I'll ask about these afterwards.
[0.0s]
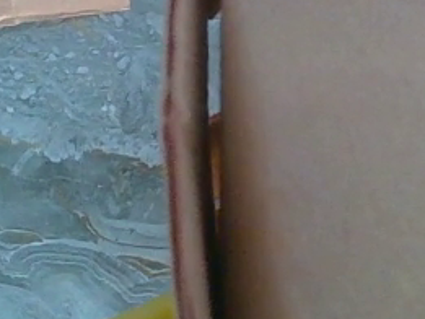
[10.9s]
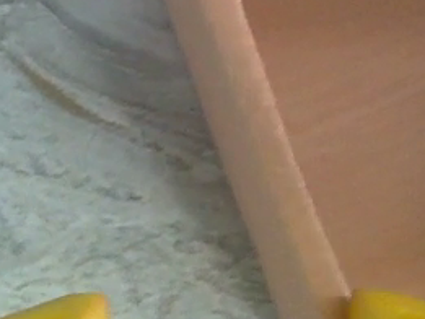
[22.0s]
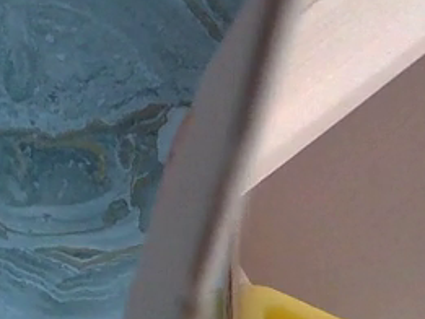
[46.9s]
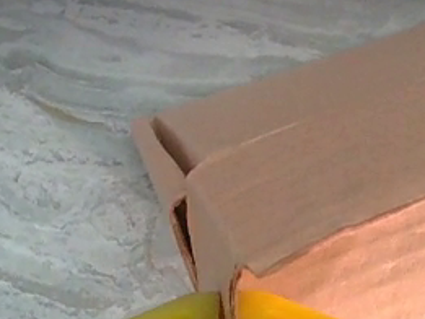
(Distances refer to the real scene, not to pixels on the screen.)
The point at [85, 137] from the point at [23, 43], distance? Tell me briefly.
0.037 meters
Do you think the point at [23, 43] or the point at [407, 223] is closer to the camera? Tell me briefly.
the point at [407, 223]
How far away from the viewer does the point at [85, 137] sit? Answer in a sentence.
The depth is 0.210 meters.
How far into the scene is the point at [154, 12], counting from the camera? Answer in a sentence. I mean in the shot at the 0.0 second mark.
The depth is 0.251 meters.
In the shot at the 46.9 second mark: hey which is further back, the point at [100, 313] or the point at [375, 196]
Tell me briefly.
the point at [100, 313]
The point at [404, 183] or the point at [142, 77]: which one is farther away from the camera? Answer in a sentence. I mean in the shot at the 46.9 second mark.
The point at [142, 77] sits farther back.
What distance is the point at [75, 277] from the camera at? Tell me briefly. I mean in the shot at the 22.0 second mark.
0.215 meters, roughly.
